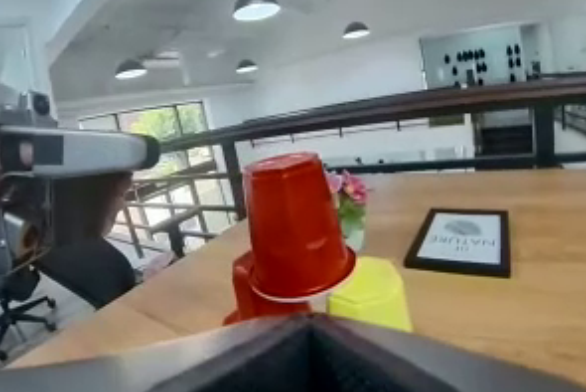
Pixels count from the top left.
Actual length of the red cup at (x=302, y=257), please. (Unit: centimetres) 8.5 centimetres
What distance is the red cup at (x=302, y=257) from the camera at? (Unit: centimetres) 17.0 centimetres
the red cup at (x=302, y=257), width
(Unit: centimetres) 5.3 centimetres
